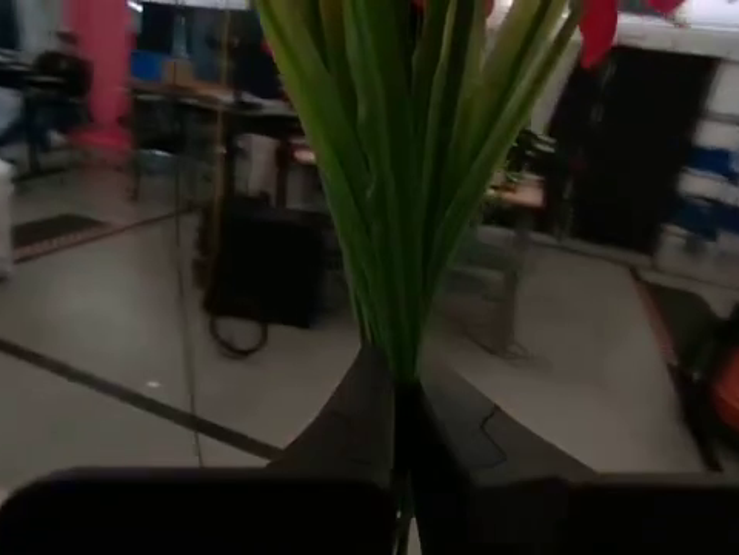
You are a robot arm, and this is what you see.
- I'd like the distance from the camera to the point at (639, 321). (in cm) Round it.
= 343
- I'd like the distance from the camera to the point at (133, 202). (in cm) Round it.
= 399
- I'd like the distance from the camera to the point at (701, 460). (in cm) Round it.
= 214
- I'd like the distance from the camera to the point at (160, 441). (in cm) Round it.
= 172
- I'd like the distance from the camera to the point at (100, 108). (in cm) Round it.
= 442
